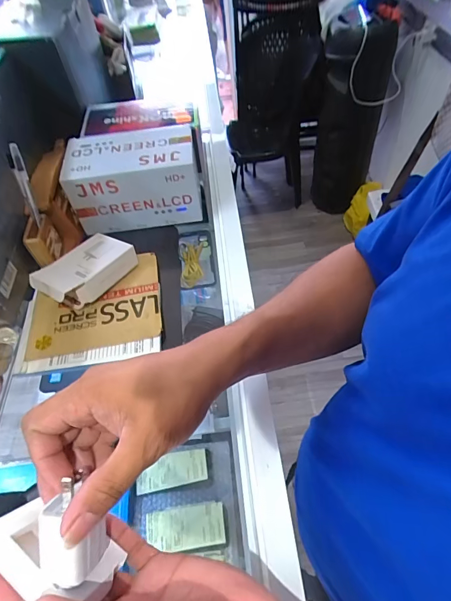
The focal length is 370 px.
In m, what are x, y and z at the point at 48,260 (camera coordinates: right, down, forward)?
(-0.224, -0.050, 0.467)

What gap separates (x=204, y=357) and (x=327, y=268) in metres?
0.18

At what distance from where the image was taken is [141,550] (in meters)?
0.27

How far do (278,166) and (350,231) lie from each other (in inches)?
25.90

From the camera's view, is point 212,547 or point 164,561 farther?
point 212,547

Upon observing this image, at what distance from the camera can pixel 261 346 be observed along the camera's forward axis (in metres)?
0.29

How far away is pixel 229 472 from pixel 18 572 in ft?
2.04

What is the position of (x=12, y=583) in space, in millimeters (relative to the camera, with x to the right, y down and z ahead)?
(-125, 167, 217)

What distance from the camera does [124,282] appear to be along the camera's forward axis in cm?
46.7

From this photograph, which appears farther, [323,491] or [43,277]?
[43,277]

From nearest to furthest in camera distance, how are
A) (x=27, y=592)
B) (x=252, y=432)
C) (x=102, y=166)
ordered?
1. (x=27, y=592)
2. (x=252, y=432)
3. (x=102, y=166)

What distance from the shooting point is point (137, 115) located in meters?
0.54

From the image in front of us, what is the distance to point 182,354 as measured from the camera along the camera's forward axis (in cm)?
26.2

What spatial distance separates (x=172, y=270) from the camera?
24.02 inches

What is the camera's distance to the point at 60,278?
16.68 inches

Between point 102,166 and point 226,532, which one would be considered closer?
point 102,166

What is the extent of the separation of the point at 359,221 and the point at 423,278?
1698 millimetres

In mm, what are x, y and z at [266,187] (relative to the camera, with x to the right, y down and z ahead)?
(254, -706, 2298)

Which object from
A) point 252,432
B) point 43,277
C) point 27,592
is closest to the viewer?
point 27,592

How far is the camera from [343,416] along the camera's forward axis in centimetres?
29.7

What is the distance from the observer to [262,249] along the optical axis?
1.97 metres

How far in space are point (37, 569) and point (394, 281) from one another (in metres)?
0.29

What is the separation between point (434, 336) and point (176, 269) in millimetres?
459
